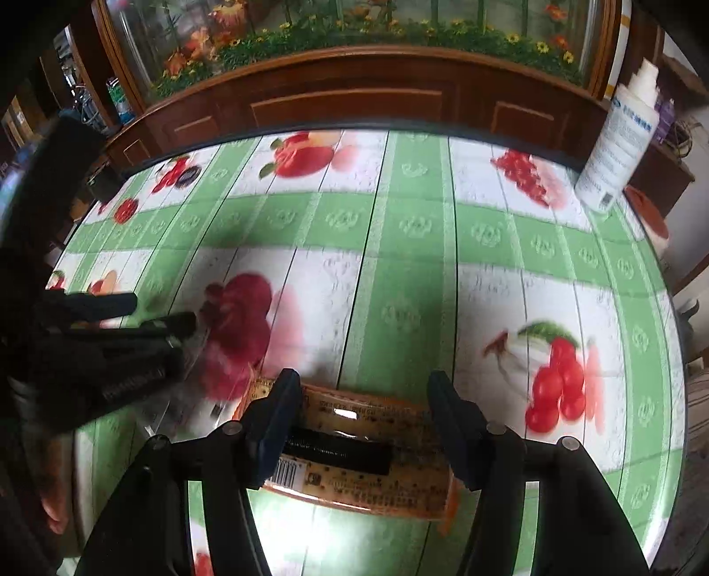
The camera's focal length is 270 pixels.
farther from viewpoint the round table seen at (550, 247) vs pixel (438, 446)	The round table seen at (550, 247).
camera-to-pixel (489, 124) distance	70 centimetres.
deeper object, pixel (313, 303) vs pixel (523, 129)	Pixel (523, 129).
